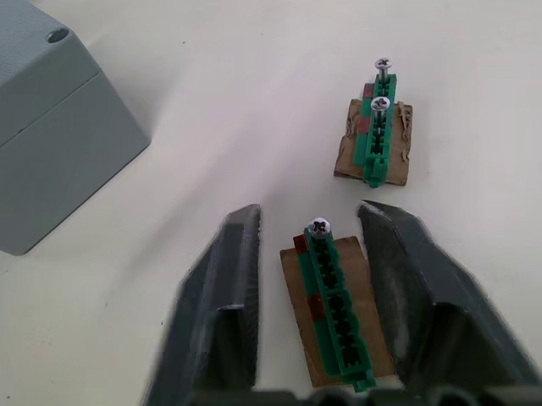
Q: what is distance of the green screw strip at x=334, y=309 to the camera
Give it in metres.
A: 0.094 m.
Q: What's the range from the camera to the surface at x=319, y=134 (metres)?
A: 0.132 m.
Q: Find the distance between the surface at x=73, y=145 and the camera. Give it in metres.
A: 0.120 m.
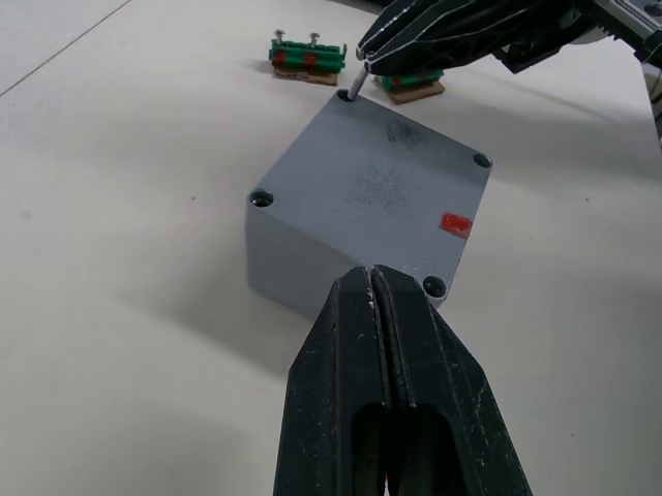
Q: what is distance of the surface at x=377, y=368 to the camera
Give it in metres.
A: 0.063 m.
Q: What's the range from the camera to the lid at x=383, y=177 (metres)?
A: 0.151 m.
Q: Find the distance between the surface at x=415, y=184 and the camera. Give it in metres.
A: 0.152 m.
